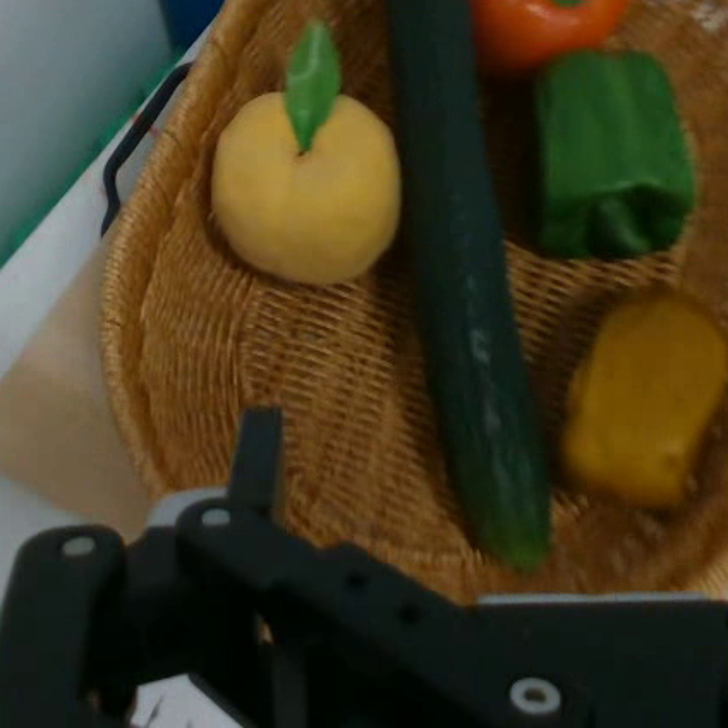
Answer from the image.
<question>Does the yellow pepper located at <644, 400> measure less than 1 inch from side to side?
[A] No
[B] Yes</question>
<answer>A</answer>
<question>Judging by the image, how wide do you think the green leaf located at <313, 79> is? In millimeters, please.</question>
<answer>22 millimeters</answer>
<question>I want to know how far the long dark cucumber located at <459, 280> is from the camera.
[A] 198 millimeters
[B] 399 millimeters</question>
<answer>B</answer>
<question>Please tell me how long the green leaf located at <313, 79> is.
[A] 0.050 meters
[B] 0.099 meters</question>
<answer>A</answer>
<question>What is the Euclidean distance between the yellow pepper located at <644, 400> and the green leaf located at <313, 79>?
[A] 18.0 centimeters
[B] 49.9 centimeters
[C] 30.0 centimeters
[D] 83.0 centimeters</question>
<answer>A</answer>
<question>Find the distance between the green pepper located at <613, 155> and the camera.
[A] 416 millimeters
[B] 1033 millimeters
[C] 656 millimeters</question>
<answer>A</answer>
